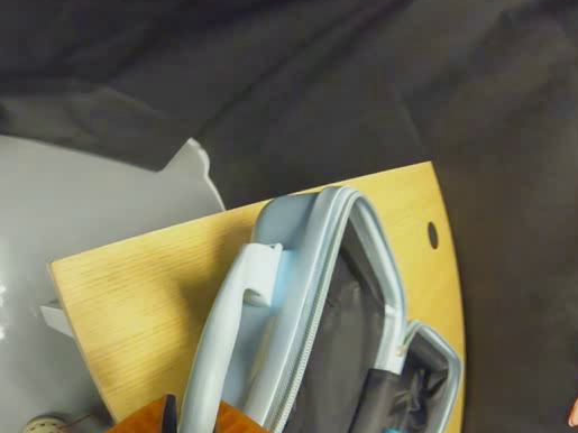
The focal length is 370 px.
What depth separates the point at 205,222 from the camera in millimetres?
268

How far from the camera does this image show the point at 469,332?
757 mm

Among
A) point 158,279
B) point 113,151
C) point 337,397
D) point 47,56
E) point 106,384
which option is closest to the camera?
point 106,384

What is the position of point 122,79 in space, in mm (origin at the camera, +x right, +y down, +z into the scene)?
(-376, -396, 752)

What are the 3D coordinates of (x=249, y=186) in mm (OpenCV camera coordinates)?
(-126, -111, 1169)

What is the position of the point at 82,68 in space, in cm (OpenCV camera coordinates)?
(-42.6, -39.5, 64.4)

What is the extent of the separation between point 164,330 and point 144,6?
1.994 ft

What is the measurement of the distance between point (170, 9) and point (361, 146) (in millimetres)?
554

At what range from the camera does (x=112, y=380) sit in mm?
183

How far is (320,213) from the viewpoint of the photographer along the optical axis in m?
0.207

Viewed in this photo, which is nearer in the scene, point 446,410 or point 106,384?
point 106,384

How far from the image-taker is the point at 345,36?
726 millimetres

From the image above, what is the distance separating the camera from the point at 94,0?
42.7 cm

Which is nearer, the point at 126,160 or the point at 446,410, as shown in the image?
the point at 446,410

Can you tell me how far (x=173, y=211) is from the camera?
111.7 centimetres

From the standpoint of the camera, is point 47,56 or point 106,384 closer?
point 106,384

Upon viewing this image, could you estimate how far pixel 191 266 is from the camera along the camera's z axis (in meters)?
0.248

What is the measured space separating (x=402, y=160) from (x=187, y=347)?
2.392 feet

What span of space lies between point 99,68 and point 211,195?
0.676 m

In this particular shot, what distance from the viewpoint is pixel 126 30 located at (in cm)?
56.2

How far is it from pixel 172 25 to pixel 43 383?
1.004m

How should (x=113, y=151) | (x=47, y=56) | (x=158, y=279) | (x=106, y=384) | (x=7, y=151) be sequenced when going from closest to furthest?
(x=106, y=384) → (x=158, y=279) → (x=47, y=56) → (x=7, y=151) → (x=113, y=151)

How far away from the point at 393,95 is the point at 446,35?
0.708ft
